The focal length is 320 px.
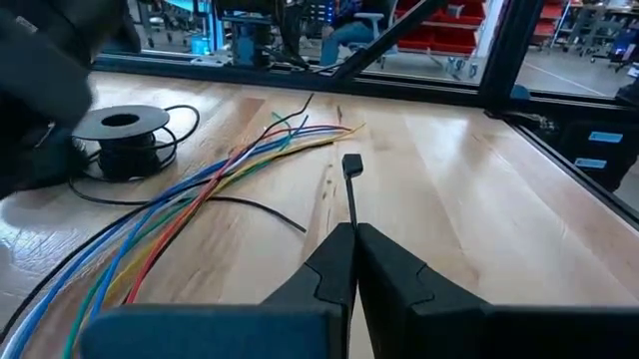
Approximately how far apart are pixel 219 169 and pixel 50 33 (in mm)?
130

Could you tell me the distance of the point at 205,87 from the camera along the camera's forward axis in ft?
1.49

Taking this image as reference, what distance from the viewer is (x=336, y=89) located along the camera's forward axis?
478 millimetres

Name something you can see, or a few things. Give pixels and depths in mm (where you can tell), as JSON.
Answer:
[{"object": "thin black zip tie", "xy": [351, 194]}, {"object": "small round black spool", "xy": [123, 140], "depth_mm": 217}]

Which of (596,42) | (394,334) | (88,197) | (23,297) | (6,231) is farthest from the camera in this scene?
(596,42)

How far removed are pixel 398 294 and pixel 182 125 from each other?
323 millimetres

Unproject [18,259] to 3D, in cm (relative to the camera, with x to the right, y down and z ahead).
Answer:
(-15.6, 4.0, 16.5)

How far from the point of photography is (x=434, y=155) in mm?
318

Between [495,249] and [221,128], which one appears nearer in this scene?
[495,249]

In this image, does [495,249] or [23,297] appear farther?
[495,249]

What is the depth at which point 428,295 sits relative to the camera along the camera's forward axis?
6.0 cm

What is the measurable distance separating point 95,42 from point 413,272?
7.95 inches

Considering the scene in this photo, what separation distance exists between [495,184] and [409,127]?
135 millimetres

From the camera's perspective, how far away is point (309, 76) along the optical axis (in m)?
0.48

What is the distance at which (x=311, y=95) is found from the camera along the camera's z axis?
0.46m

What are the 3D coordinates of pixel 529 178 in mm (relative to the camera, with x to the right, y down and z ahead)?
(190, -4, 293)

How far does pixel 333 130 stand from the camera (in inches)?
13.95

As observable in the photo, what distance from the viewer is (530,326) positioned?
0.113 ft
